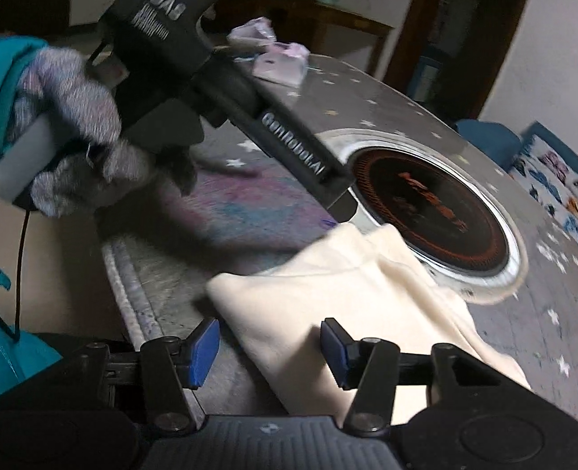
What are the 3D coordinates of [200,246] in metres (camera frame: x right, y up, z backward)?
(-0.063, -0.008, -0.233)

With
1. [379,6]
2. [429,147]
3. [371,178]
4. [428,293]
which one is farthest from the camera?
[379,6]

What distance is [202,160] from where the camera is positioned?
31.4cm

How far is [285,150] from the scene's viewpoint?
14.5 centimetres

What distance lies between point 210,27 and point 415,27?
2668mm

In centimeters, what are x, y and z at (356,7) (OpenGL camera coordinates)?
(60.3, 193.1, -230.9)

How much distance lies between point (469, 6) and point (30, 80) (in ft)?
13.991

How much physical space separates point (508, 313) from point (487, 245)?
109 mm

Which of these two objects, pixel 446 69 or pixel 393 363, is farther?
pixel 446 69

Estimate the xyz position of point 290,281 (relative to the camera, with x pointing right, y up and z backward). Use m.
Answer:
(0.001, -0.027, -0.192)

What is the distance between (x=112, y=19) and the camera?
100mm

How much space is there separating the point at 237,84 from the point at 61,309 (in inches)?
40.45

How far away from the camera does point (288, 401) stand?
156 mm

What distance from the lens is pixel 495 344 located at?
0.764 feet

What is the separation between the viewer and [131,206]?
0.248m

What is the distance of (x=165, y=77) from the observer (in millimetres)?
131

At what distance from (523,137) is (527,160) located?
0.308m

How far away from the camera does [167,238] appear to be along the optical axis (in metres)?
0.232

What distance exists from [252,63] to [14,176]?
1.900 feet

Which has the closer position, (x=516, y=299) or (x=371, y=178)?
(x=516, y=299)

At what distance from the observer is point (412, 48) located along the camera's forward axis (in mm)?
2237

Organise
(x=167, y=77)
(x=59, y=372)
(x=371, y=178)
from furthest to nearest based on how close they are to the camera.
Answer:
1. (x=371, y=178)
2. (x=167, y=77)
3. (x=59, y=372)

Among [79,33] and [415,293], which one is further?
[79,33]
